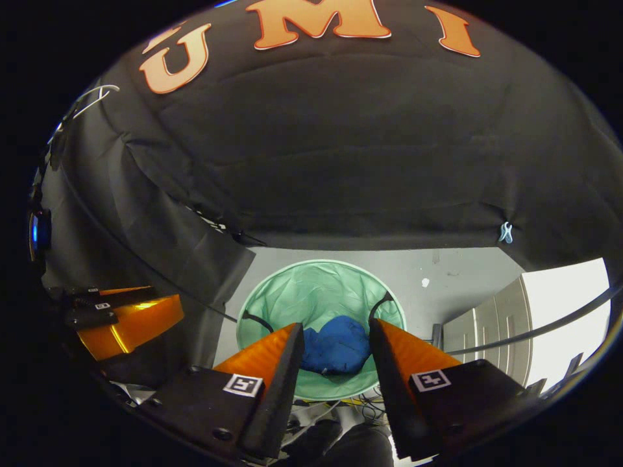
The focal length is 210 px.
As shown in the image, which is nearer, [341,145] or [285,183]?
[341,145]

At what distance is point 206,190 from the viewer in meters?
0.74

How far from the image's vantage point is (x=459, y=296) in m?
0.81

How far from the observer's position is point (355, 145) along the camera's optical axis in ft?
1.95

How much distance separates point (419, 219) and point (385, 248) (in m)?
0.25

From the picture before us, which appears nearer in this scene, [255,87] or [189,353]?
[255,87]

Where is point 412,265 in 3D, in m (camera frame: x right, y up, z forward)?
(0.518, -0.188, 0.967)

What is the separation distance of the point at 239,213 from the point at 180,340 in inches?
27.68

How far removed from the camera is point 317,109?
1.626 feet

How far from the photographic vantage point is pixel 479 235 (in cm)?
92.6

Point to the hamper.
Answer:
(322, 290)

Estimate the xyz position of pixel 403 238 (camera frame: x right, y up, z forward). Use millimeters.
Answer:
(460, -26, 970)

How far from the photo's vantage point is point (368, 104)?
47.3 centimetres

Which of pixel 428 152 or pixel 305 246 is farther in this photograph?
pixel 305 246

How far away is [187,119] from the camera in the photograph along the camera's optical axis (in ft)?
1.60

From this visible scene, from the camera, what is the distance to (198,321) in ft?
2.50

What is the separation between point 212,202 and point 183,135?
350 millimetres

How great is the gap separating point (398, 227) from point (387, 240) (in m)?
0.10
